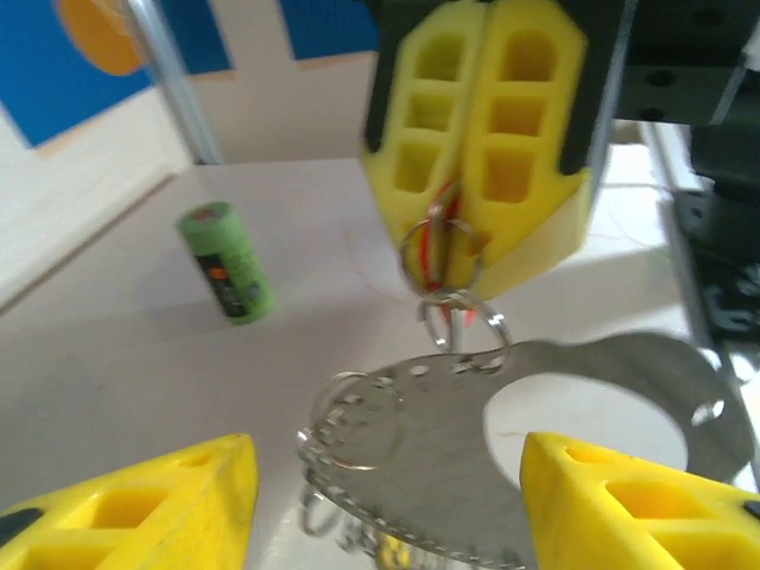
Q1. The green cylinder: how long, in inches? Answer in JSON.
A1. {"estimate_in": 4.5}

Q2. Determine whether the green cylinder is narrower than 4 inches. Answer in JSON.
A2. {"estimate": true}

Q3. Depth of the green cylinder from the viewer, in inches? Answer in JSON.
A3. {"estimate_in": 15.1}

